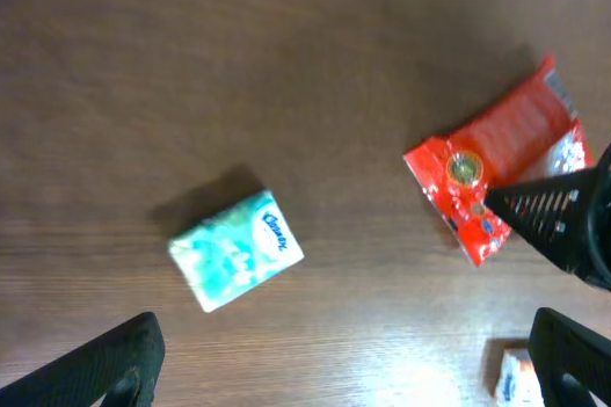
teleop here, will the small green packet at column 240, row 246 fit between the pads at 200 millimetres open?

yes

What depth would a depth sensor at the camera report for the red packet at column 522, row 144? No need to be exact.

302 millimetres

